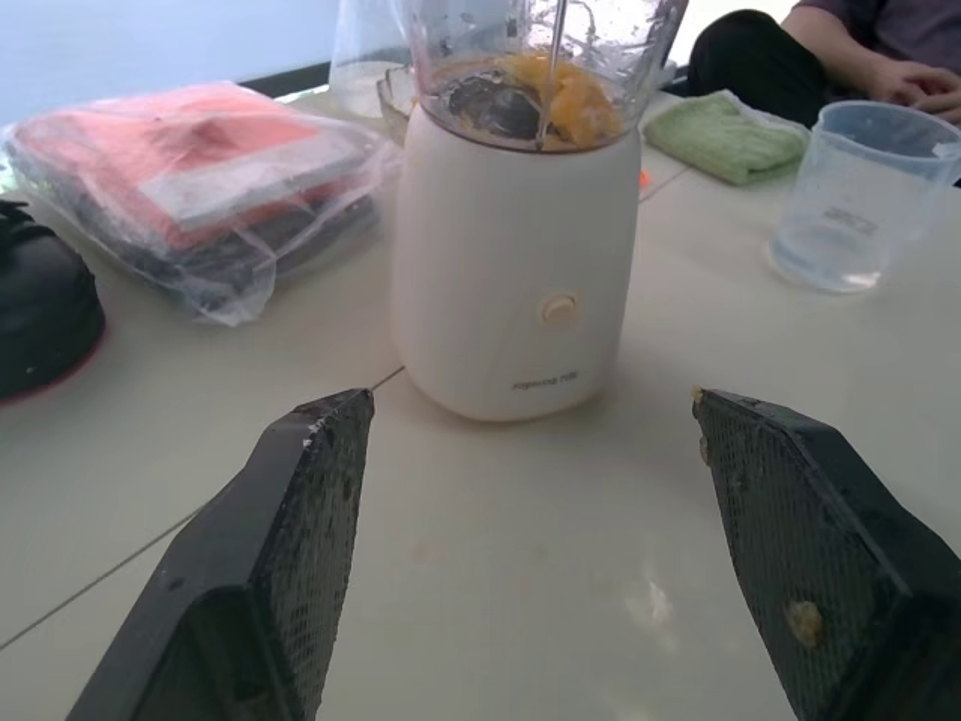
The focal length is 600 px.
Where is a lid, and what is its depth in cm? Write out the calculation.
Location: (556, 96)
Edges: (416, 75), (656, 75)
Apparent size = 656 - 416 = 240 px
Actual size ≈ 10.2 cm
Distance = focal length * actual size / apparent size = 600 * 10.2 / 240 = 25.5 cm
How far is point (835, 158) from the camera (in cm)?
39.6
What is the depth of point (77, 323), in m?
0.34
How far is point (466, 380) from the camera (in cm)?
30.3
